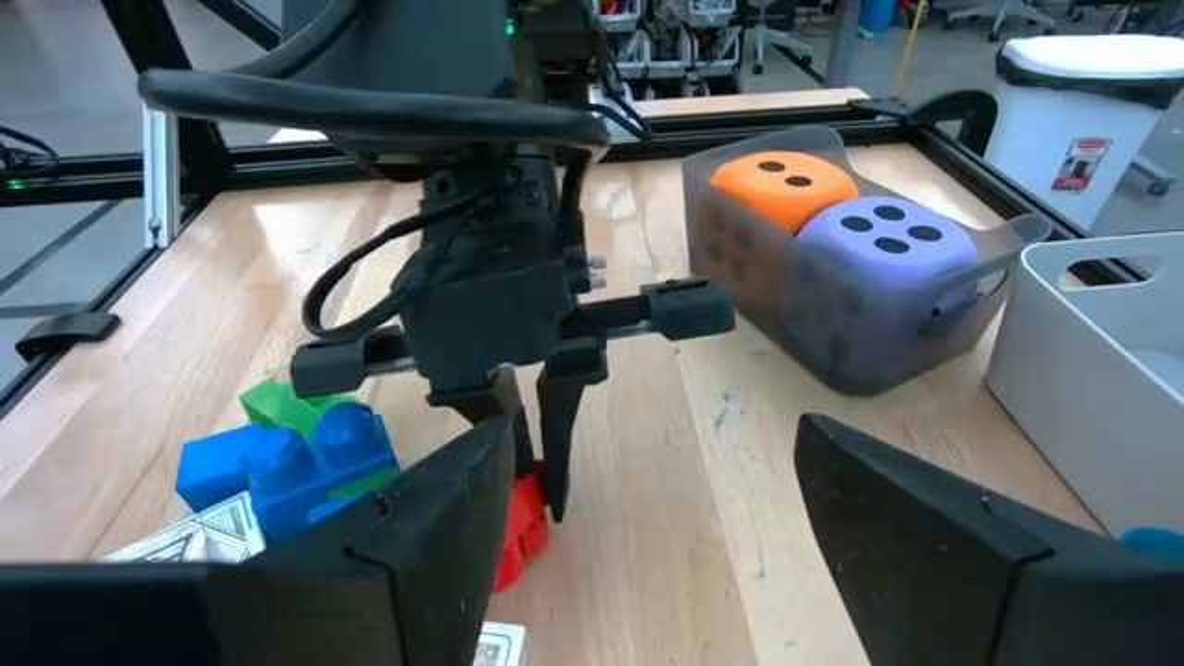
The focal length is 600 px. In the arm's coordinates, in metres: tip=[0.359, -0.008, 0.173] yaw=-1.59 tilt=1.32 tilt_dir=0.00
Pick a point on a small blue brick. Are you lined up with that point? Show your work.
Small blue brick: pixel (211, 478)
Going straight down, the gripper lands: below the image
Error right in the image ≈ -0.198 m
Error up in the image ≈ 0.112 m
Image right, in the arm's axes = (cos(yaw), sin(yaw)) = (cos(-1.59), sin(-1.59)) = (-0.019, -1.000)
Image up, in the arm's axes = (-sin(yaw), cos(yaw)) = (1.000, -0.019)
Move = error right × image right + error up × image up = -0.198 × (-0.019, -1.000) + 0.112 × (1.000, -0.019) = (0.116, 0.196) m
Goal = tip + move = (0.359, -0.008) + (0.116, 0.196) = (0.475, 0.188) m
Length of the move = √(0.116² + 0.196²) = 0.228 m
Lined up (within 0.02 m)? 0.228 ≥ 0.02, so no
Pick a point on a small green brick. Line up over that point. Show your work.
Small green brick: pixel (272, 407)
Going straight down, the gripper lands: below the image
Error right in the image ≈ -0.188 m
Error up in the image ≈ 0.157 m
Image right, in the arm's axes = (cos(yaw), sin(yaw)) = (cos(-1.59), sin(-1.59)) = (-0.019, -1.000)
Image up, in the arm's axes = (-sin(yaw), cos(yaw)) = (1.000, -0.019)
Move = error right × image right + error up × image up = -0.188 × (-0.019, -1.000) + 0.157 × (1.000, -0.019) = (0.161, 0.185) m
Goal = tip + move = (0.359, -0.008) + (0.161, 0.185) = (0.520, 0.177) m
Length of the move = √(0.161² + 0.185²) = 0.245 m
Already lined up (within 0.02 m)? 0.245 ≥ 0.02, so no
